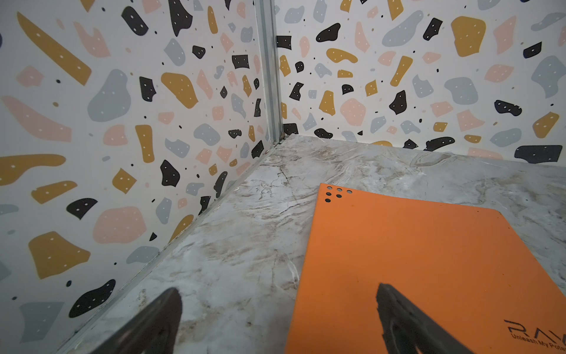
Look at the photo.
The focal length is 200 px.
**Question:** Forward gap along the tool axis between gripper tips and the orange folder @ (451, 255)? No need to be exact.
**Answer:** Depth-wise, along the approach, the orange folder @ (451, 255) lies in front of the fingers by 10 centimeters.

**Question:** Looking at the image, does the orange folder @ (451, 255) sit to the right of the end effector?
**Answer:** Yes.

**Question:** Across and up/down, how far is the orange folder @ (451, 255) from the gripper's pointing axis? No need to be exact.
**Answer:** Aligning the claw with the orange folder @ (451, 255) in the end effector's frame takes 19 centimeters to the right and 8 centimeters down.

